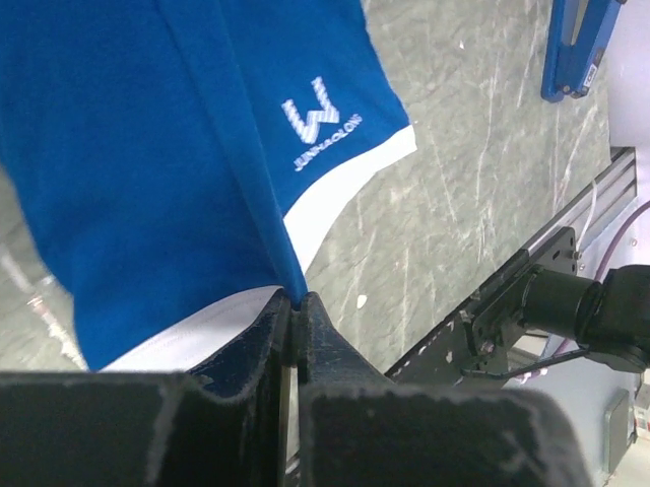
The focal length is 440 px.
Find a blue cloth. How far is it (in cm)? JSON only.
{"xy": [139, 100], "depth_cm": 19.4}
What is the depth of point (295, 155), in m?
0.255
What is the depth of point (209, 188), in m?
0.209
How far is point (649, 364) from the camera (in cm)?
35.5
